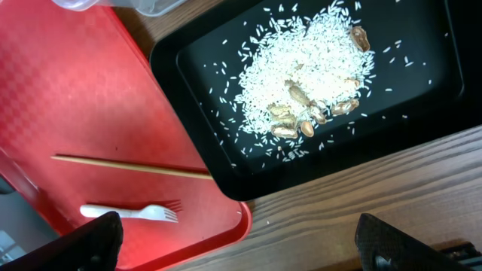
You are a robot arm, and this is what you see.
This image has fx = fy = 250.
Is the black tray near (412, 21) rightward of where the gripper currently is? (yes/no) yes
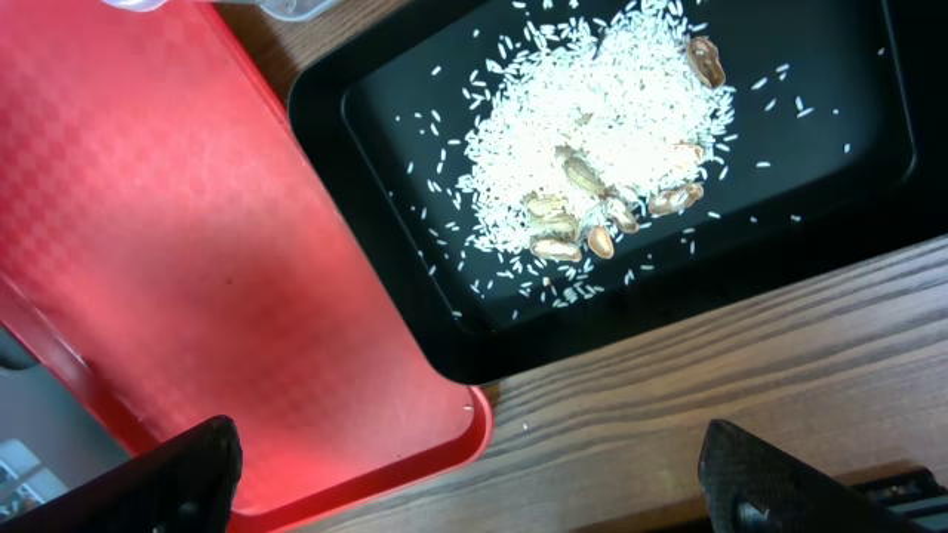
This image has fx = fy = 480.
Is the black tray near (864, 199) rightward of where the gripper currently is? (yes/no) yes
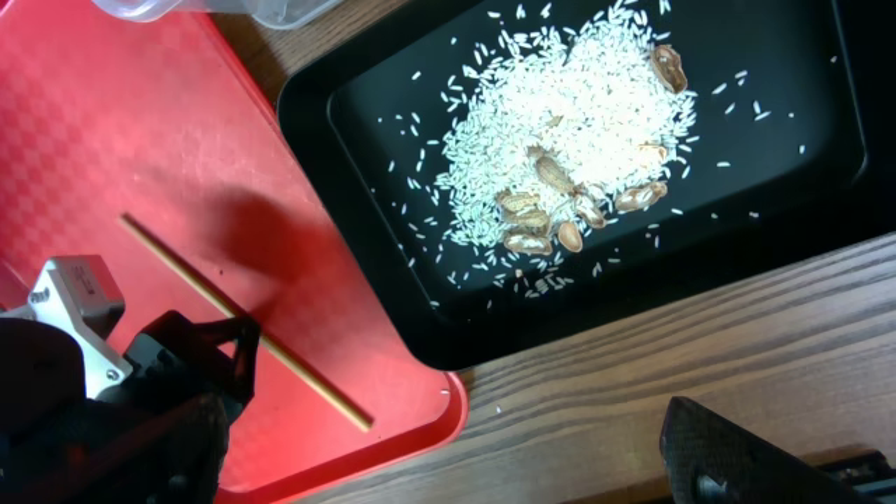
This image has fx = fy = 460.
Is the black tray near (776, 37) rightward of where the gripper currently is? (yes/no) yes
